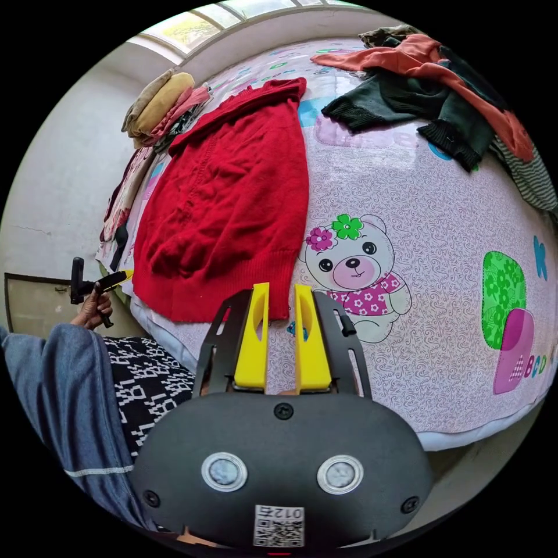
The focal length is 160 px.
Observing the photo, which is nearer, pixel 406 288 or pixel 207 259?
pixel 406 288

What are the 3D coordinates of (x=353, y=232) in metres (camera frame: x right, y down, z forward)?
(0.103, -0.074, 0.212)

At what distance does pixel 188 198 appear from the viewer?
358 mm

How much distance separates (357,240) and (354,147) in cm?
19.4

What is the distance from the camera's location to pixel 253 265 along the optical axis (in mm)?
257

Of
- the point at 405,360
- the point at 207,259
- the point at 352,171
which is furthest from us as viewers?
the point at 207,259

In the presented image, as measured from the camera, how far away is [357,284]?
20.2 centimetres

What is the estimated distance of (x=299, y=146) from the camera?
0.25 metres

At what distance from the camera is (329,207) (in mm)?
227

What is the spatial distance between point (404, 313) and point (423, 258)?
83 millimetres

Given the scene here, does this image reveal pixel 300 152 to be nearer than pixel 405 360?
No

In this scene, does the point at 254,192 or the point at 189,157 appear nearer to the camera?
the point at 254,192

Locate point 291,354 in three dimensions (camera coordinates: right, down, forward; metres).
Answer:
(0.016, 0.102, 0.225)

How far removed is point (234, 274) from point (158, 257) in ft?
0.79

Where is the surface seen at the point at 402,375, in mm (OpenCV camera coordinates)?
(165, 122, 164)

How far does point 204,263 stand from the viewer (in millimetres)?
303

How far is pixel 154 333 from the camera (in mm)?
391

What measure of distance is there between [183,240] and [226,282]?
0.484 feet

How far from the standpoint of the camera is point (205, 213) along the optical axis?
32.2cm

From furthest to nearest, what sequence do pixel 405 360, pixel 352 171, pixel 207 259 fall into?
pixel 207 259 > pixel 352 171 > pixel 405 360

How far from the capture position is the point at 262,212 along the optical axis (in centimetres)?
25.9

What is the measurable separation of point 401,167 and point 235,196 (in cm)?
31.6

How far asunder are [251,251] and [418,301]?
0.849 ft
